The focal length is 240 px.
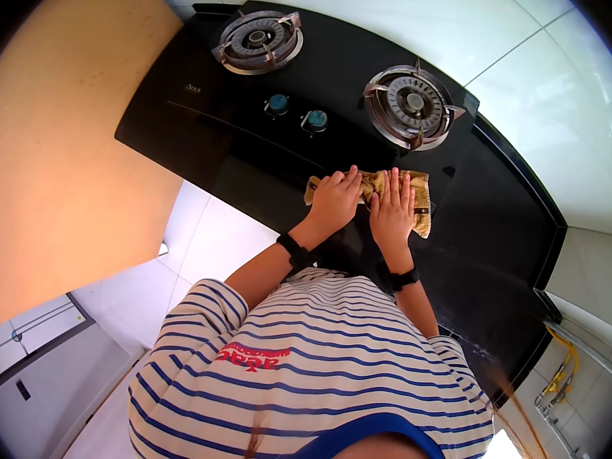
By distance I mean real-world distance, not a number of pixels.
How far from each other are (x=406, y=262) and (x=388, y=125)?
0.290 m

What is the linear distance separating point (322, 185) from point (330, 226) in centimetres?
8.1

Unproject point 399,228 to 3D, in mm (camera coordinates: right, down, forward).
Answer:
(181, -3, 435)

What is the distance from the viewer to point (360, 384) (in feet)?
0.533

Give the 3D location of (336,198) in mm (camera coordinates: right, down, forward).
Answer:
(54, -55, 413)

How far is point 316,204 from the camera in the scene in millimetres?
431

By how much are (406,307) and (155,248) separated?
4.814 feet

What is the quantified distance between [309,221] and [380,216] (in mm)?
143

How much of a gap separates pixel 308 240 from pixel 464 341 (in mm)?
646

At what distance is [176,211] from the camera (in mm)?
1342

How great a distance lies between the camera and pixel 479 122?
1.638ft

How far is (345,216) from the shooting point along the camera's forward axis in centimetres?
43.1

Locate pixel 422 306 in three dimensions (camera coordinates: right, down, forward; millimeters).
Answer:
(223, 144, 392)

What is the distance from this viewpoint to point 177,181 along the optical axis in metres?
1.136

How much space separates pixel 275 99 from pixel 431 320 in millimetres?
538

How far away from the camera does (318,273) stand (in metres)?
0.552

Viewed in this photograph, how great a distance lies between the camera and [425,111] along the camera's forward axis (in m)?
0.443

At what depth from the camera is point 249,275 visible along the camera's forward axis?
1.224 feet
